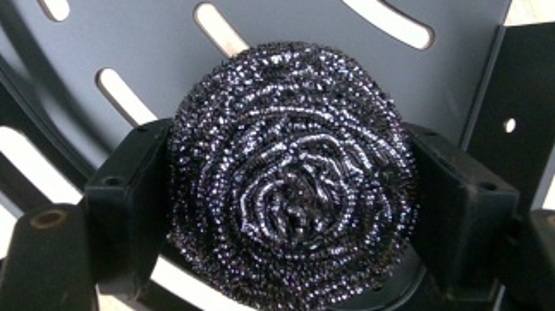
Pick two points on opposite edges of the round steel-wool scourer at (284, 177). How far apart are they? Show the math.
True span ≈ 5.1 cm
Endpoints: (175, 179), (417, 175)
Span in the image = √((417 - 175)² + (179 - 175)²) = 242 px
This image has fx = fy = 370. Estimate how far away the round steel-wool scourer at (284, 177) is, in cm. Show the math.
Depth = focal length × true span / span in the image = 370 × 5.1 / 242 = 7.8 cm
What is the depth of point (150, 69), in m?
0.129
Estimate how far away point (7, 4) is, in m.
0.123
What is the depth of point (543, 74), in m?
0.107
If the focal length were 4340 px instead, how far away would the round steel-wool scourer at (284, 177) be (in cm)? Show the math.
Depth = focal length × true span / span in the image = 4340 × 5.1 / 242 = 91.5 cm
